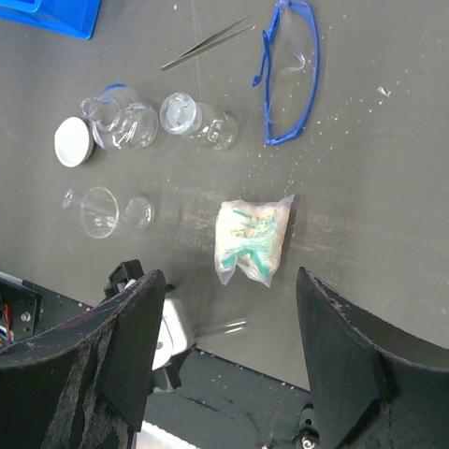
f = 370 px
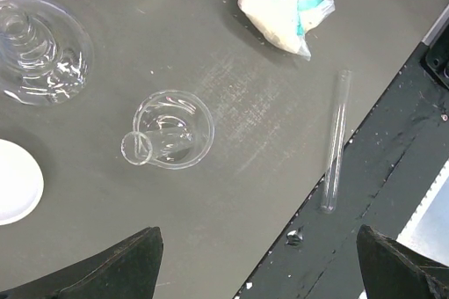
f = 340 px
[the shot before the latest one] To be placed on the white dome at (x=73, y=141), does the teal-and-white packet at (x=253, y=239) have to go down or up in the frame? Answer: up
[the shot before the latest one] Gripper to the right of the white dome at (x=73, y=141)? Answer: yes
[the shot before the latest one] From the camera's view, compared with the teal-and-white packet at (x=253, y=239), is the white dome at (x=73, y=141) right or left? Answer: left
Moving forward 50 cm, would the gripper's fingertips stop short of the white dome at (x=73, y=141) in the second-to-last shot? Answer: no
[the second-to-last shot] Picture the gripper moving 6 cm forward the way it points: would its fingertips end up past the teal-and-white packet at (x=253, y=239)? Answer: no
